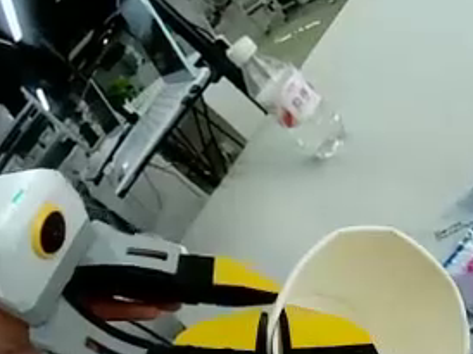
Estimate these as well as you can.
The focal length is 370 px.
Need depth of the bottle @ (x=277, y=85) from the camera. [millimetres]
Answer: Roughly 395 millimetres.
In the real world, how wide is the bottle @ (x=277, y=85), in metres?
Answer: Roughly 0.057 metres.
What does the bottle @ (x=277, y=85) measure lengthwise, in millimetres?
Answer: Roughly 171 millimetres.
